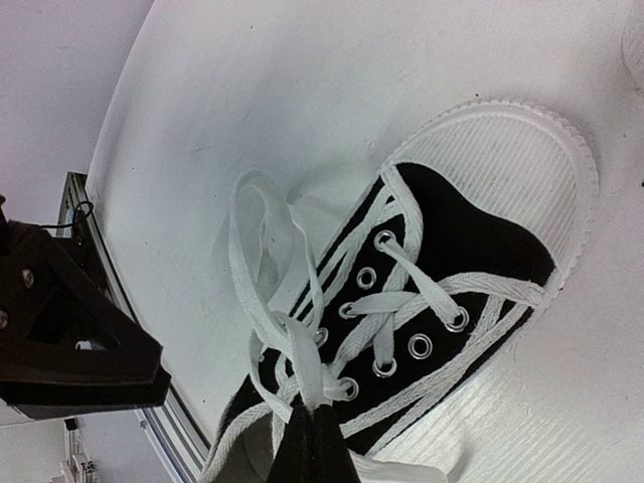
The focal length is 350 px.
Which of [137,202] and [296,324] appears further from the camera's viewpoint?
[137,202]

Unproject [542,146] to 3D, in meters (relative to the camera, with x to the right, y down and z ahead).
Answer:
(0.076, -0.032, 0.095)

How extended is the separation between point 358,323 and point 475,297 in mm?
42

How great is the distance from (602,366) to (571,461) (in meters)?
0.048

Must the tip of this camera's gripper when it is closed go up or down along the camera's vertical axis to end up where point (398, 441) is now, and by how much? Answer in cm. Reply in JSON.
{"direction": "down", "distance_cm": 5.7}

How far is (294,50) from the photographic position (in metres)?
0.224

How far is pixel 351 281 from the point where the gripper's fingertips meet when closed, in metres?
0.054

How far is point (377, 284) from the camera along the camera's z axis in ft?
0.411

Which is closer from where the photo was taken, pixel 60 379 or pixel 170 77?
pixel 60 379

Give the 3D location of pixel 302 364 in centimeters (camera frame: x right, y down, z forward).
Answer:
(-0.4, 4.0, 10.8)

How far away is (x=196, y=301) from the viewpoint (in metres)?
0.281

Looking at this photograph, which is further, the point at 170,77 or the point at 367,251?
the point at 170,77

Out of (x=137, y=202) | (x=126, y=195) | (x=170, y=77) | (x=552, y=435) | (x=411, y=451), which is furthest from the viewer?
(x=126, y=195)

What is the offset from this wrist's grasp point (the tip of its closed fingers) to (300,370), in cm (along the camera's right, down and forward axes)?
(-0.7, -1.0, 1.2)

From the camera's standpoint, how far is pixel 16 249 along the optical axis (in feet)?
0.341

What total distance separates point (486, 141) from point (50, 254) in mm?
174

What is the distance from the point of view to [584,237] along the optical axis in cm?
9.4

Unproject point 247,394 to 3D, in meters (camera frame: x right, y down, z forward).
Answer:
(-0.032, 0.072, 0.150)

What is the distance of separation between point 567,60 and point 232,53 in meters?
0.257

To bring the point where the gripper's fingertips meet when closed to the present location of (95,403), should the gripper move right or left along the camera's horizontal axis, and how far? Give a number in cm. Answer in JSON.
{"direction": "left", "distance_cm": 9.1}

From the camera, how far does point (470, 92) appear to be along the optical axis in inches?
5.87

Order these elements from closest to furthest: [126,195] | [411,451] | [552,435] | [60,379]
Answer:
1. [60,379]
2. [552,435]
3. [411,451]
4. [126,195]

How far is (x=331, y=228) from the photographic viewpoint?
0.648ft

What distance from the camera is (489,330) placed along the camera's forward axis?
10.0 centimetres

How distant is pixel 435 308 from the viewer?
0.352 feet

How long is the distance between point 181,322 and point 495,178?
282 millimetres

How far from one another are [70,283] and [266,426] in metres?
0.109
